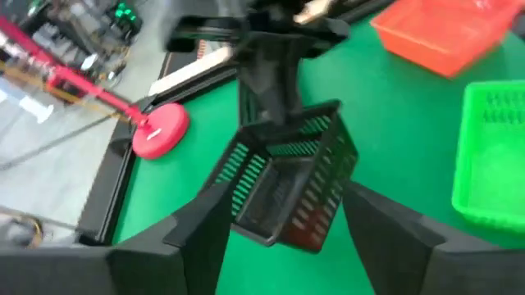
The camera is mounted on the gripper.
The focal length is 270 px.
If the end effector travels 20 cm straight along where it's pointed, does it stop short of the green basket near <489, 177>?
no
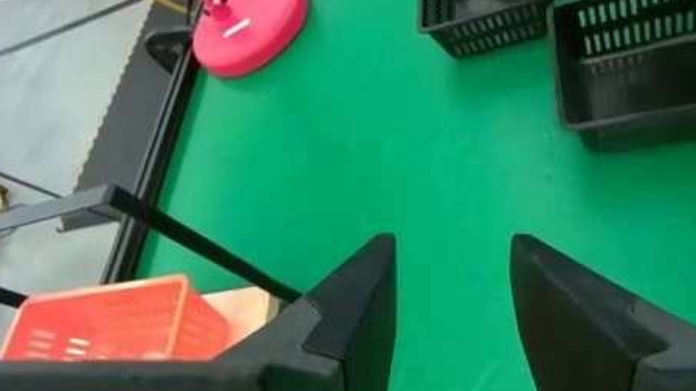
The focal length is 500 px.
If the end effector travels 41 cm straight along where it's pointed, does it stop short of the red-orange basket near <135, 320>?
no
